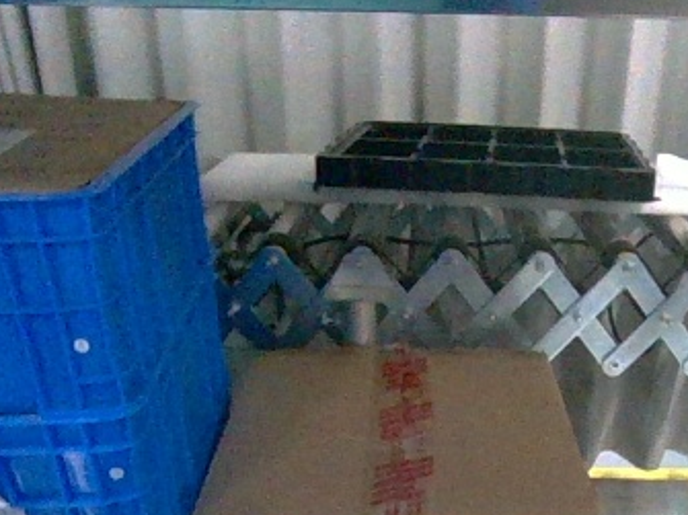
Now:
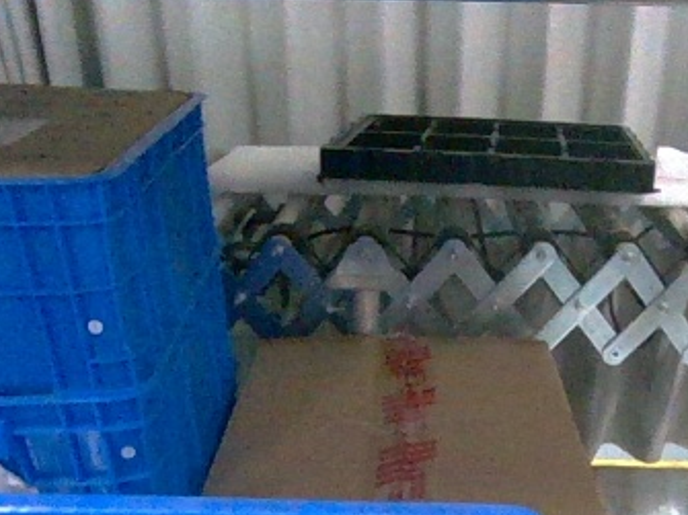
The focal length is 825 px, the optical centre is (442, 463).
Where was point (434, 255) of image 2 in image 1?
[431, 265]
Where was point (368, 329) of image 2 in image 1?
[365, 340]
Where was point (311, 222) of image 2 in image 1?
[307, 230]
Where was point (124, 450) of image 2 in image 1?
[112, 471]
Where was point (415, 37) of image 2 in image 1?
[412, 45]
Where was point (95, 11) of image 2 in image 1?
[89, 22]
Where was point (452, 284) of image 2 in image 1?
[450, 294]
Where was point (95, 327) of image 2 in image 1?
[81, 345]
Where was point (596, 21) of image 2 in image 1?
[594, 31]
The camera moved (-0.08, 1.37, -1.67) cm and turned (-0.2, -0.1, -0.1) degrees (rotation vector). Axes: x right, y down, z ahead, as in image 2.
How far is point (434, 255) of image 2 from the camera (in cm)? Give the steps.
Same point in image 1: (431, 265)
Lens distortion: small
With the camera's turn undone = (431, 265) rotated by (0.2, 0.1, 0.1) degrees = (433, 262)
Disparity in y = 262 - 255 = 7 px, too small to triangulate
Depth by eye ~ 106.3 cm
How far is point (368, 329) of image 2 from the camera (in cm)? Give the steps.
Same point in image 1: (365, 340)
Lens distortion: small
With the camera's turn undone = (365, 340) rotated by (0.2, 0.1, 0.1) degrees = (367, 337)
Disparity in y = 337 - 329 = 8 px, too small to triangulate
Depth by eye ~ 106.4 cm
